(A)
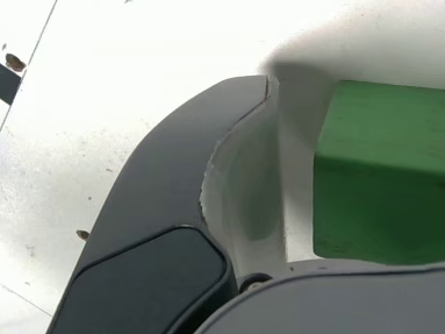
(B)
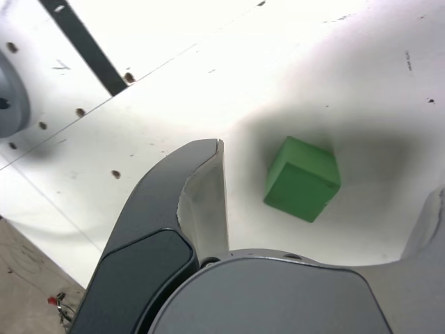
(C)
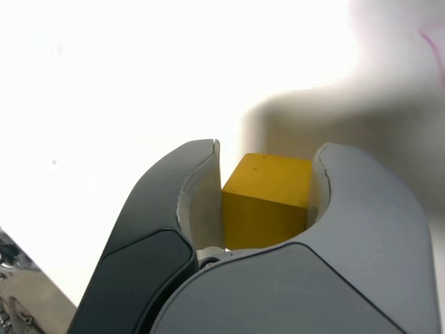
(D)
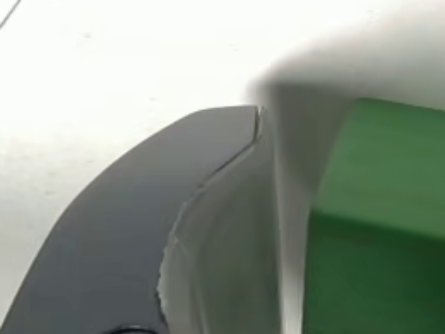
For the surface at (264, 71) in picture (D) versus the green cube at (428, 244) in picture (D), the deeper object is the surface at (264, 71) in picture (D).
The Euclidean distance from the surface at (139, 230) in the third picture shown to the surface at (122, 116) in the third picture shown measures 17.1 centimetres.
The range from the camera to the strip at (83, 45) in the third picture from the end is 20.5 centimetres.
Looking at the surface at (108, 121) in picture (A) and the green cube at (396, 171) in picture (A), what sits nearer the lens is the green cube at (396, 171) in picture (A).
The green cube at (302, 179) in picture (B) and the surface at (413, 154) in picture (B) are 8.8 centimetres apart.
